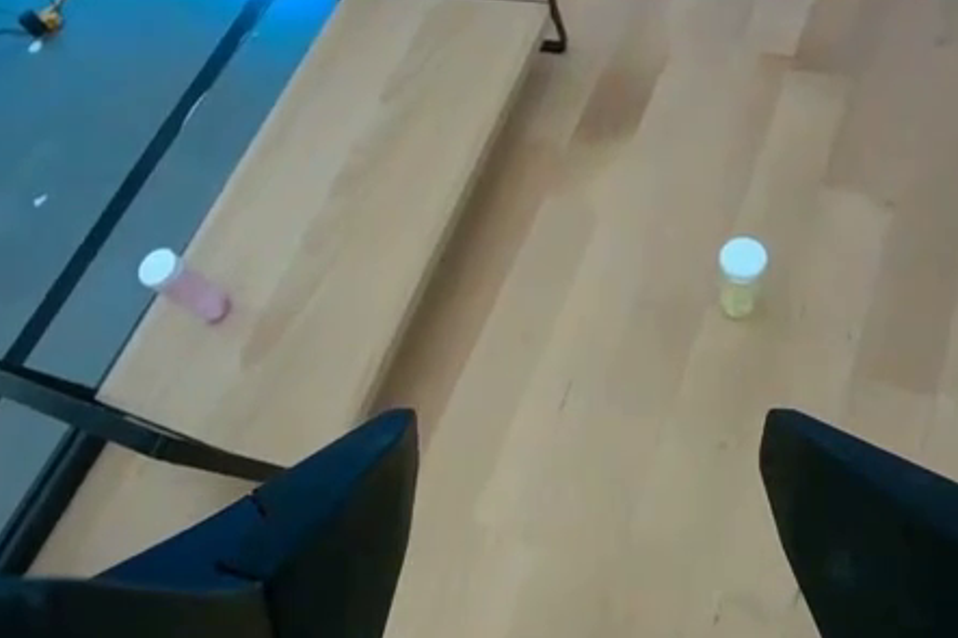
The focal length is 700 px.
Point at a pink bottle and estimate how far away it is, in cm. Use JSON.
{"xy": [184, 288], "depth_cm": 45.7}
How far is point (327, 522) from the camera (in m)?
0.072
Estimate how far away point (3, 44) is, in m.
2.423
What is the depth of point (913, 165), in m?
0.476
